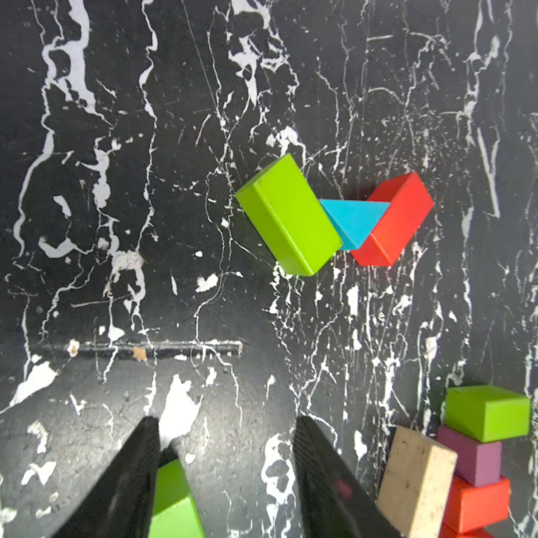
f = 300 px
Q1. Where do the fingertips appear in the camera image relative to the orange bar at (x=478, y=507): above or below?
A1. The fingertips appear above the orange bar at (x=478, y=507) in the camera image.

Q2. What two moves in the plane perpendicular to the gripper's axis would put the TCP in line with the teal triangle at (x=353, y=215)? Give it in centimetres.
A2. To center the teal triangle at (x=353, y=215) on the tool axis, the gripper moves 7.4 cm to the right and 3.1 cm up.

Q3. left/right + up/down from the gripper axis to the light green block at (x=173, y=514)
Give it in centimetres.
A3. Move the gripper 2.6 cm to the left and 7.4 cm down.

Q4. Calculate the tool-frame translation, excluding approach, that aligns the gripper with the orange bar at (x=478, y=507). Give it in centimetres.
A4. Aligning the claw with the orange bar at (x=478, y=507) in the end effector's frame takes 18.3 cm to the right and 16.0 cm down.

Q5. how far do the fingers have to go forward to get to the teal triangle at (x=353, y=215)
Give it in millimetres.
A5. 110 mm more.

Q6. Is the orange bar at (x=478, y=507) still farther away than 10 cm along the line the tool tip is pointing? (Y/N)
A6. N

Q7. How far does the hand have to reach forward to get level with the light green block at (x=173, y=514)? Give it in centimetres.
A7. Looks like 1.4 cm.

